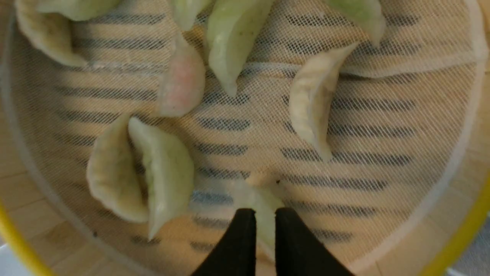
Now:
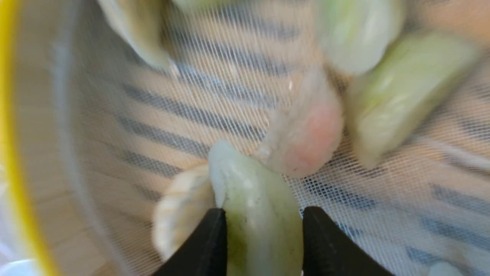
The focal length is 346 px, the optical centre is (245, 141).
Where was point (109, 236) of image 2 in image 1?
[63, 201]
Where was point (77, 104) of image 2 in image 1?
[24, 108]
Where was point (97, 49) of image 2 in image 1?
[31, 65]
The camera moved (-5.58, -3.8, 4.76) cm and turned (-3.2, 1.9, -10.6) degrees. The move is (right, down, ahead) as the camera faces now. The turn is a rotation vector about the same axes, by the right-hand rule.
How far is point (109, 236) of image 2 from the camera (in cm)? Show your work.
Same point in image 1: (63, 201)
Lens distortion: small
Without the rotation = (63, 201) rotated by (3.2, -1.9, 10.6) degrees = (43, 146)
Parallax in y = 146 - 236 = -90 px
Pixels from centre = 146 - 141 = 5 px
Depth = (focal length · move down - pixels from centre · move ahead) / parallax = (346 · (-3.8) - 5 · 4.76) / (-90) = (-1314.8 - 23.8) / (-90) = -1338.6 / (-90) = 14.9 cm
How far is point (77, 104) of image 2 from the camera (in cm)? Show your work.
Same point in image 1: (24, 108)
Lens distortion: small
Without the rotation = (24, 108) rotated by (3.2, -1.9, 10.6) degrees = (17, 45)
Parallax in x = 17 - 77 = -60 px
Pixels from centre = 17 - 245 = -228 px
Depth = (focal length · move right - pixels from centre · move ahead) / parallax = (346 · (-5.58) - (-228) · 4.76) / (-60) = (-1930.68 - (-1085.28)) / (-60) = -845.4 / (-60) = 14.1 cm
